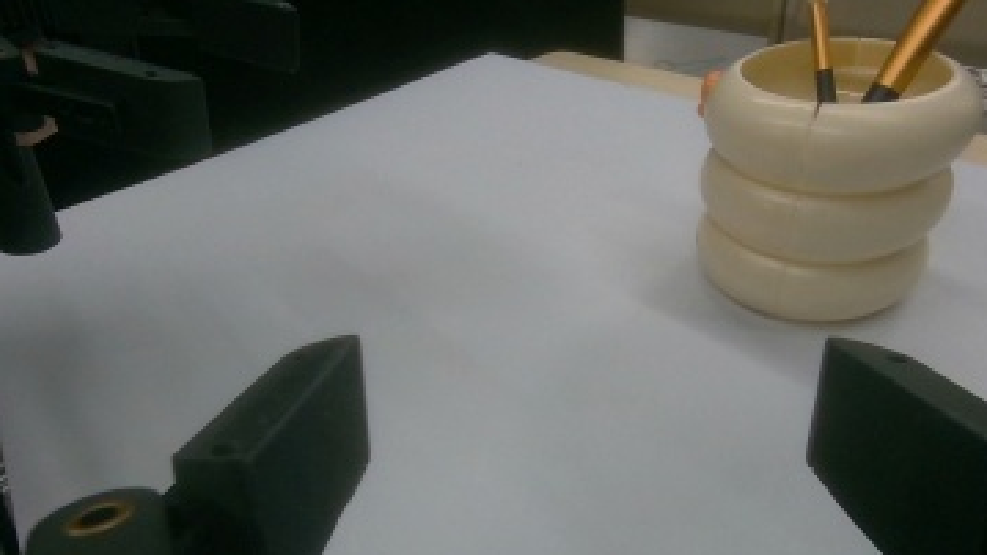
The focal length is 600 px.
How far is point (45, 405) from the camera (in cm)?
28.6
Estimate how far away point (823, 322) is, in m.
0.273
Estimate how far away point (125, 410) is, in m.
0.278
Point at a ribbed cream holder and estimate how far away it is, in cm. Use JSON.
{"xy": [826, 182], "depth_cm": 22.2}
